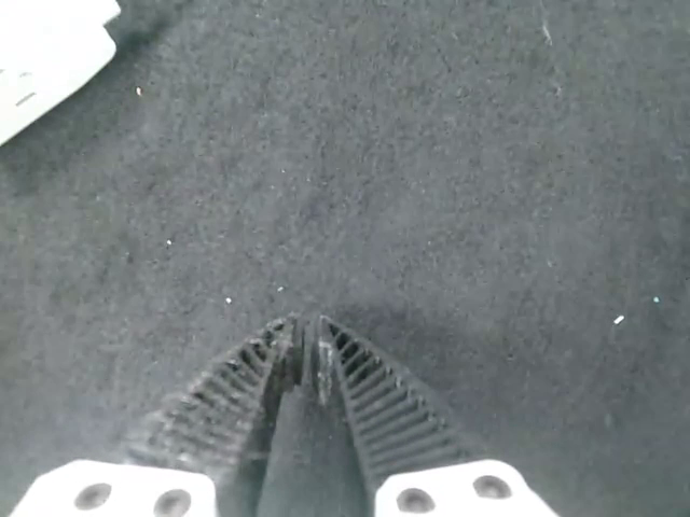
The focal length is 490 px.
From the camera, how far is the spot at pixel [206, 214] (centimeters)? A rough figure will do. 14 centimeters
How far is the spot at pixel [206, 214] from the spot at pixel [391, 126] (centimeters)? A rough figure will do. 6 centimeters
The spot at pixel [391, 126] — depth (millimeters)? 137 millimeters
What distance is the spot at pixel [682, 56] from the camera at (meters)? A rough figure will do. 0.14 meters
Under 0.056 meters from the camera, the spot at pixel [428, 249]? Nope
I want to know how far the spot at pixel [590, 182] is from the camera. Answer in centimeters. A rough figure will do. 14 centimeters
